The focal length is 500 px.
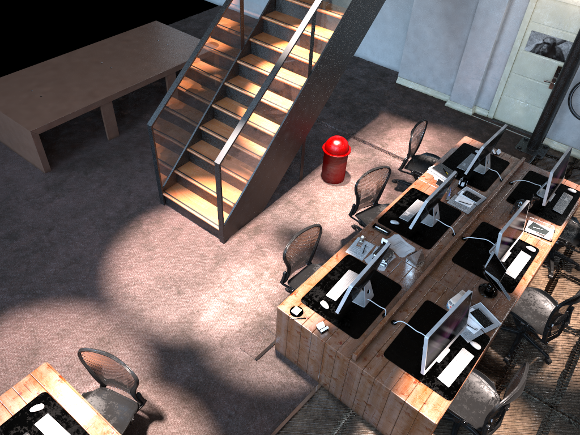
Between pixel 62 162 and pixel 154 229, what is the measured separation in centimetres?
212

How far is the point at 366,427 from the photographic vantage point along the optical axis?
4.80 m

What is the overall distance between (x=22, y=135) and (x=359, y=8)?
16.3ft

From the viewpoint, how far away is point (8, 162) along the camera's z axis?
7458mm

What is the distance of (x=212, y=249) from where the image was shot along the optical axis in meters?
6.38

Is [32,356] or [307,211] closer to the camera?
[32,356]

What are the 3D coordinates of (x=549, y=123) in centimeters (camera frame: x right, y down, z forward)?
(412, -150, 798)

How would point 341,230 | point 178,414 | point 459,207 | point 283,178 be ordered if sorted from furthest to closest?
point 283,178, point 341,230, point 459,207, point 178,414

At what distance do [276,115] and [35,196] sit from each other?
11.7 feet

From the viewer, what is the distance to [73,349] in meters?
5.25

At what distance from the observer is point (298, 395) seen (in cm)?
500

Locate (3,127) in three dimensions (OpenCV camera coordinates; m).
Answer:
(-4.23, -1.32, 7.40)

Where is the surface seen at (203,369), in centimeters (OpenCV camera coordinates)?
(-89, 156, 517)

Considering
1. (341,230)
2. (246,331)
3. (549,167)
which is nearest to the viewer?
(246,331)

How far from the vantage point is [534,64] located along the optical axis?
8.12 metres

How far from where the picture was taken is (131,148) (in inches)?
309

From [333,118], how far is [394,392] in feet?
18.1

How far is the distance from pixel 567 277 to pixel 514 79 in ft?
12.2

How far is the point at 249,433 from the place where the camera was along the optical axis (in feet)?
15.4

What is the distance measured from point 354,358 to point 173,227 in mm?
3216

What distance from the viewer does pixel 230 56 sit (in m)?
6.68

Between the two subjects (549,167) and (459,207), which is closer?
(459,207)

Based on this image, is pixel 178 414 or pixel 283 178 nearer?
pixel 178 414
